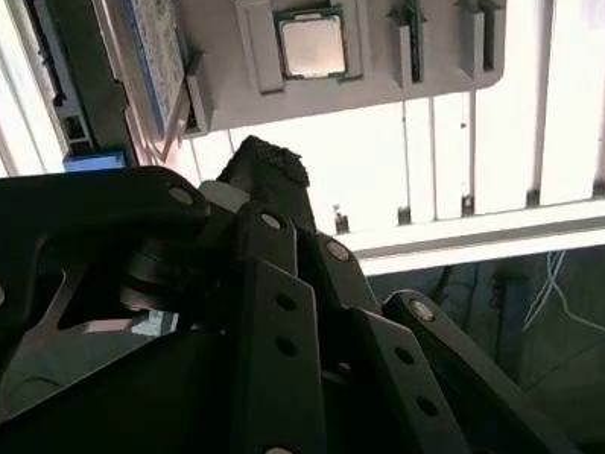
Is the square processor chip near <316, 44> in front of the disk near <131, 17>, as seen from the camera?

no

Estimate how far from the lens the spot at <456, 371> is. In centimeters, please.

11.5 cm

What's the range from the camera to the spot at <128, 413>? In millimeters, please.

72 mm

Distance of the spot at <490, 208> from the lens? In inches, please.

15.7 in

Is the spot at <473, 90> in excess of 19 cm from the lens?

yes

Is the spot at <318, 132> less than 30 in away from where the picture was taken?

yes

